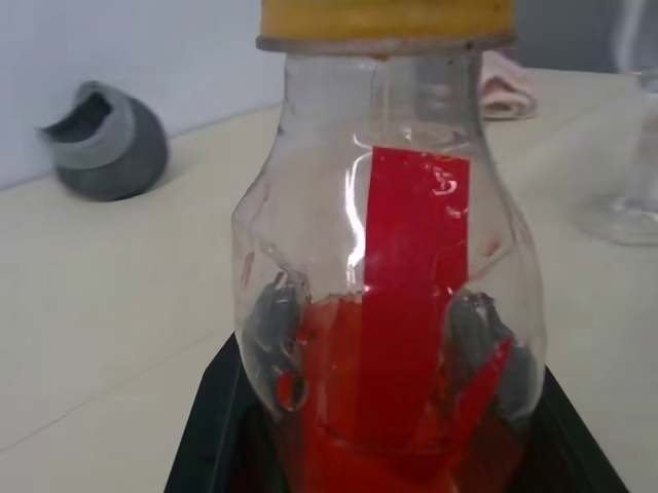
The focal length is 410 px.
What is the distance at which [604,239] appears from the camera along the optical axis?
0.894ft

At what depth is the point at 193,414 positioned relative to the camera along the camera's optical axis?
6.2cm

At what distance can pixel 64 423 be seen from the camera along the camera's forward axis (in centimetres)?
20.2

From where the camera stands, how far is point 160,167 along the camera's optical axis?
424 mm

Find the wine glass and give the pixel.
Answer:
[633, 169]

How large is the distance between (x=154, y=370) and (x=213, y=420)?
0.19 metres

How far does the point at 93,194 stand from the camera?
1.350 feet

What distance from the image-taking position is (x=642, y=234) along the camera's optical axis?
268 mm

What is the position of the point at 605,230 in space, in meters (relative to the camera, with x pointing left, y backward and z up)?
(-0.193, -0.280, 0.013)

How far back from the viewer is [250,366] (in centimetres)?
6.8

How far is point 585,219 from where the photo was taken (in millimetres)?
293

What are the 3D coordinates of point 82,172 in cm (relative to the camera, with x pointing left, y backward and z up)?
(24.2, -39.6, 7.6)
